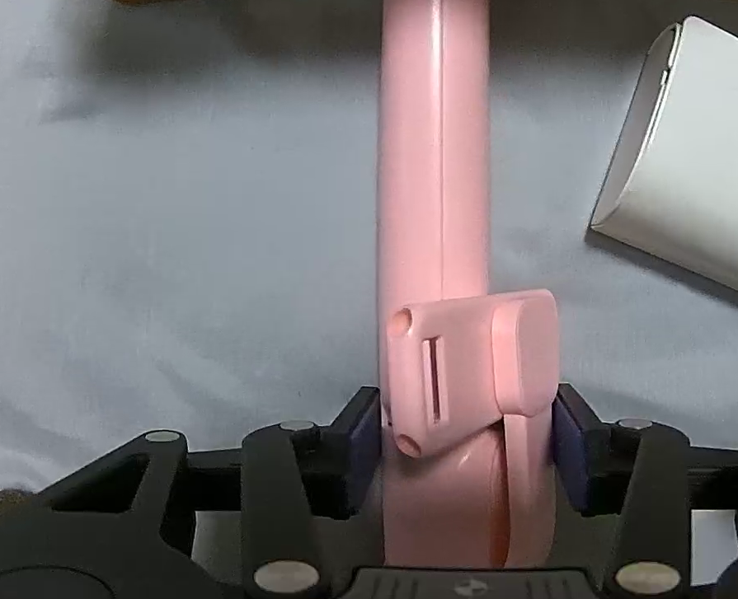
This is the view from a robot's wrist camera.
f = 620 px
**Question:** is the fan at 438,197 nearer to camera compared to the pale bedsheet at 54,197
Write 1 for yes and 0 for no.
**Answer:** 1

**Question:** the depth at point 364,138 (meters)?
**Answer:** 0.151 meters

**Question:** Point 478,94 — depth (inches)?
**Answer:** 5.3 inches

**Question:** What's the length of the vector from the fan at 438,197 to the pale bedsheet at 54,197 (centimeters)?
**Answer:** 10.3 centimeters

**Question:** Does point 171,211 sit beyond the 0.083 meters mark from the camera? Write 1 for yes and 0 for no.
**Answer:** 1

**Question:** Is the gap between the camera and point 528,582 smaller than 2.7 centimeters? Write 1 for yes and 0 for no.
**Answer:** 0

